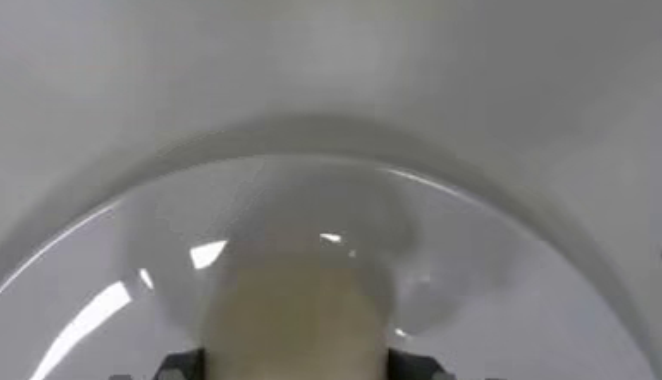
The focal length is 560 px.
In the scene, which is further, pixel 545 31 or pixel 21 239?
pixel 545 31

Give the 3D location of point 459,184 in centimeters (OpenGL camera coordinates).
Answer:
(5.6, 0.2, -25.7)

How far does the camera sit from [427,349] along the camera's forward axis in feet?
0.791

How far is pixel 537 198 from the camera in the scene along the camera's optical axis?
0.856ft

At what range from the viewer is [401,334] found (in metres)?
0.239

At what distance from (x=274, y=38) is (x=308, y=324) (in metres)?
0.126

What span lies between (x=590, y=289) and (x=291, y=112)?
0.146 m

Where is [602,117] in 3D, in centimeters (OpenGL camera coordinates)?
(12.1, 3.2, -26.8)

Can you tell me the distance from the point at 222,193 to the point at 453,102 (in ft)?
0.368

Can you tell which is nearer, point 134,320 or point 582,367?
point 134,320

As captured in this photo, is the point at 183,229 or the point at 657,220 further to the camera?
the point at 657,220

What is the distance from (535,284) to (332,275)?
0.278 ft

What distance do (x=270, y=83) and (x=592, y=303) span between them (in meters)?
0.165

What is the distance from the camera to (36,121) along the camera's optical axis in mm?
236

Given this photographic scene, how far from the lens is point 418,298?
239 mm

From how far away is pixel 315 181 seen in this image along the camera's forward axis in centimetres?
22.4

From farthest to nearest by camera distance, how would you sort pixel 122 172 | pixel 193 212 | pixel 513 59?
pixel 513 59, pixel 122 172, pixel 193 212

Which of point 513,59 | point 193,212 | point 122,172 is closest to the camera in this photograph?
point 193,212

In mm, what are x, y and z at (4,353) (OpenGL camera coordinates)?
(-129, -64, -206)

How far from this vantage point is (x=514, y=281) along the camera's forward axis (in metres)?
0.240

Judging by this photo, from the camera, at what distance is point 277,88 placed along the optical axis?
0.251 metres

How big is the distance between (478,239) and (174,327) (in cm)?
13.0

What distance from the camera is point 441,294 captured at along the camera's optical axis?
24.0cm
